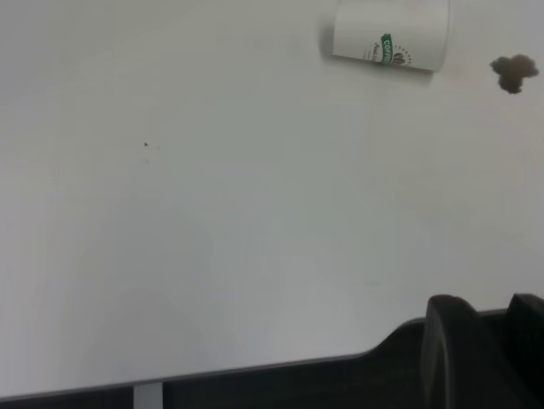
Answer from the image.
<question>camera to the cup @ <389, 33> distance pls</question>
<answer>It's 57.9 centimetres away.</answer>
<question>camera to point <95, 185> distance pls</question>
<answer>It's 53.5 centimetres away.</answer>
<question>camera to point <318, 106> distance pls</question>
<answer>It's 59.9 centimetres away.</answer>
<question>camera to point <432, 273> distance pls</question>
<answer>It's 51.2 centimetres away.</answer>
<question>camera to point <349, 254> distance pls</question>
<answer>It's 51.6 centimetres away.</answer>
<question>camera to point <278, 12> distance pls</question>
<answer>It's 66.3 centimetres away.</answer>
